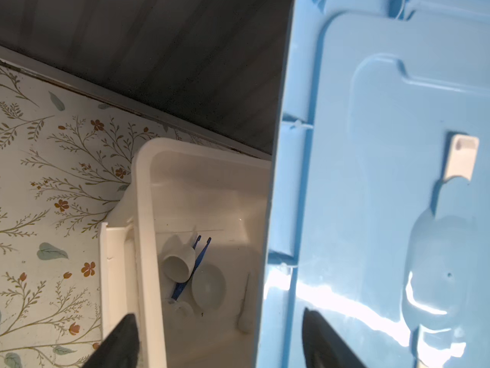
Which way should I jog the tool to line it up with the tweezers at x=180, y=289, left or right?
(A) right
(B) left
B
4 in forward along the gripper axis — would that still leave it short of the tweezers at x=180, y=289?
(A) Yes
(B) No
A
